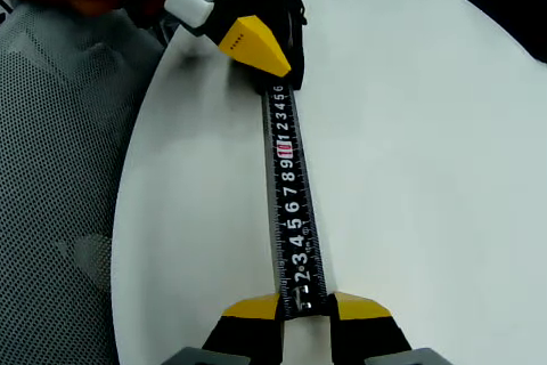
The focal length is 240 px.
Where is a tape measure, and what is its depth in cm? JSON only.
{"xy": [296, 257], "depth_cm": 12.2}
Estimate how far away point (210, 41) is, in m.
0.24
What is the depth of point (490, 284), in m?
0.12
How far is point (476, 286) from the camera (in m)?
0.12
